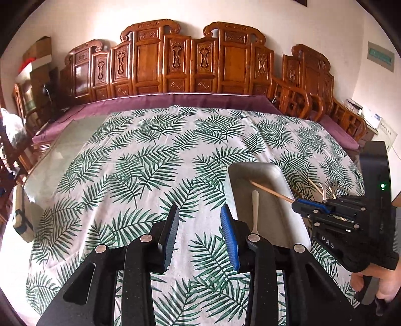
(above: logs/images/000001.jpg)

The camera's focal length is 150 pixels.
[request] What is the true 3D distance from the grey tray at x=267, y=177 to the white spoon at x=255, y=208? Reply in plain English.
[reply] About 0.086 m.
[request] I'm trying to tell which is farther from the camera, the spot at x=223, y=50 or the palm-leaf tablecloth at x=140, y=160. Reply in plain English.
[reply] The more distant is the spot at x=223, y=50.
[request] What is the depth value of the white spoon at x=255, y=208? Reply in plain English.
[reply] The white spoon at x=255, y=208 sits about 0.283 m away.
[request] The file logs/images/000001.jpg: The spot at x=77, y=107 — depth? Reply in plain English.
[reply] The spot at x=77, y=107 sits about 0.999 m away.
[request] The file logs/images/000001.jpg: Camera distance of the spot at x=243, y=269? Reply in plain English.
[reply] Looks like 0.066 m.
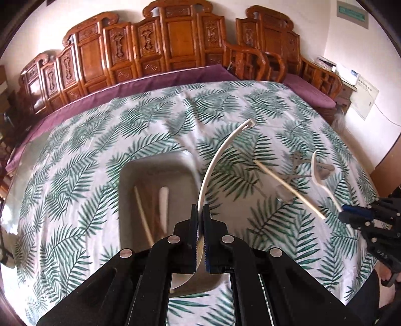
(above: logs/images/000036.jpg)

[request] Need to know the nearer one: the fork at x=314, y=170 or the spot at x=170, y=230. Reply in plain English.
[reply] That would be the spot at x=170, y=230.
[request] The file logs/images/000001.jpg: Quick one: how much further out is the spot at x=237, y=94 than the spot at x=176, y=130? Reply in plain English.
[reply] It's 0.657 m deeper.
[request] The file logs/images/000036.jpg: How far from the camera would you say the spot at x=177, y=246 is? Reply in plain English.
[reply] I'd say 0.075 m.
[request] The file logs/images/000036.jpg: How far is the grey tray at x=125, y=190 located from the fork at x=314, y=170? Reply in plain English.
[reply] It comes to 0.385 m.
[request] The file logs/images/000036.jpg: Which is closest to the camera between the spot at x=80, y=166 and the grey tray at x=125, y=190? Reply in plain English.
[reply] The grey tray at x=125, y=190 is nearer.
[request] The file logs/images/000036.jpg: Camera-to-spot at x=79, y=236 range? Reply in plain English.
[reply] Somewhere near 0.204 m.
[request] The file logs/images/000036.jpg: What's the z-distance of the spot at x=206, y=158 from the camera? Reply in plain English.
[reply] 0.306 m or so.
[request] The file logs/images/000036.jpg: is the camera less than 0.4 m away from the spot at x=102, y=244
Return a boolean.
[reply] True
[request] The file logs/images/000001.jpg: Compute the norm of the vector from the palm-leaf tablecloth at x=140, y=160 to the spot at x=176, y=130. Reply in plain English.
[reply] About 0.166 m apart.
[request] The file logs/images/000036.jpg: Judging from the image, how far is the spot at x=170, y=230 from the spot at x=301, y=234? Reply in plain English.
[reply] Close to 0.221 m.
